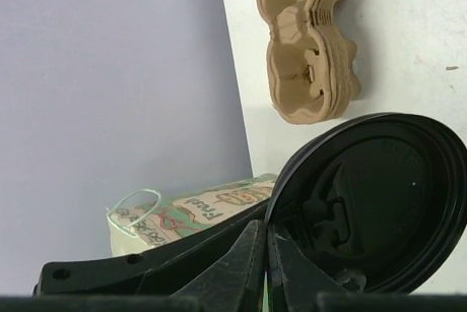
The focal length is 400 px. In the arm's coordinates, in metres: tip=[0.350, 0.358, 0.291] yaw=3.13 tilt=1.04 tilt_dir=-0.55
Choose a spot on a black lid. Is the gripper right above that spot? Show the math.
Black lid: at (373, 199)
Going straight down, the gripper lands at: (326, 207)
Gap right in the image ≈ 0.007 m
Gap up in the image ≈ 0.000 m
Image right, in the arm's axes = (cos(yaw), sin(yaw)) = (cos(3.13), sin(3.13)) = (-1.000, 0.012)
Image up, in the arm's axes = (-sin(yaw), cos(yaw)) = (-0.012, -1.000)
Move = gap right × image right + gap up × image up = 0.007 × (-1.000, 0.012) + 0.000 × (-0.012, -1.000) = (-0.007, 0.000) m
Target = tip + move = (0.350, 0.358) + (-0.007, 0.000) = (0.343, 0.358) m
Distance to move = √((-0.007)² + 0.000²) = 0.007 m
Lined up (within 0.02 m)? 0.007 < 0.02, so yes
